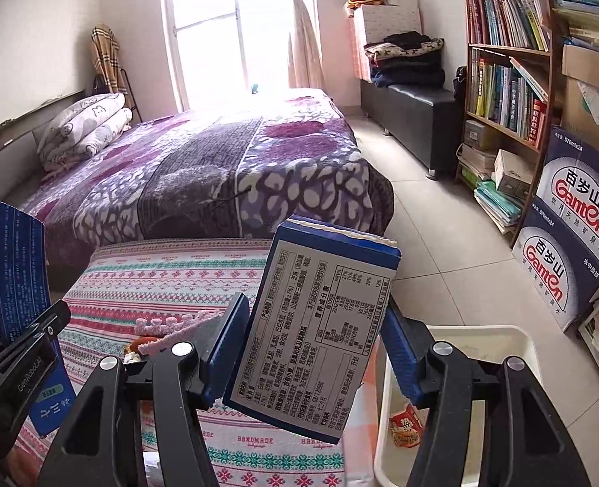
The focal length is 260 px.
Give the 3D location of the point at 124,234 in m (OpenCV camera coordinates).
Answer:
(-0.449, -0.017, 0.567)

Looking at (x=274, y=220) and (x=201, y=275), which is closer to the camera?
(x=201, y=275)

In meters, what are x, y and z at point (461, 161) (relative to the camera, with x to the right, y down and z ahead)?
(0.708, -0.356, 0.961)

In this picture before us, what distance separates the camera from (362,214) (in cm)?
51.8

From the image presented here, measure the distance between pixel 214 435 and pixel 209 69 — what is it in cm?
275.0

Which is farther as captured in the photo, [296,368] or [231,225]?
[231,225]

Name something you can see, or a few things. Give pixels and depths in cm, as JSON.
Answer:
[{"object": "red wrapper", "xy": [406, 426], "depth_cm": 36.4}, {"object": "purple bed", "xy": [228, 166], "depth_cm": 58.1}, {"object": "bookshelf", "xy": [506, 81], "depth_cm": 58.7}, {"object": "white bin", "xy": [523, 351], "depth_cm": 25.0}]

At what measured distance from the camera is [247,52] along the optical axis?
77.37 inches

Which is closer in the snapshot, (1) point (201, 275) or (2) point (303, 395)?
(2) point (303, 395)

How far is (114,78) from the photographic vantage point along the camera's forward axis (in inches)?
67.06

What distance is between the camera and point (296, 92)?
1446 millimetres

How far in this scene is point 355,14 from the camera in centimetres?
143.4

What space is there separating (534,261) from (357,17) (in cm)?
196.6

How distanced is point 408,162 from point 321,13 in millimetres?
1654

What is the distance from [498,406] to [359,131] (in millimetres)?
2002

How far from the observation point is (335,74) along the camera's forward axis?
2027 millimetres

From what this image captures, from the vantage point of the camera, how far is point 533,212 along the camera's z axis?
0.56m

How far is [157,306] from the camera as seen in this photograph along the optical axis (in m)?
0.38
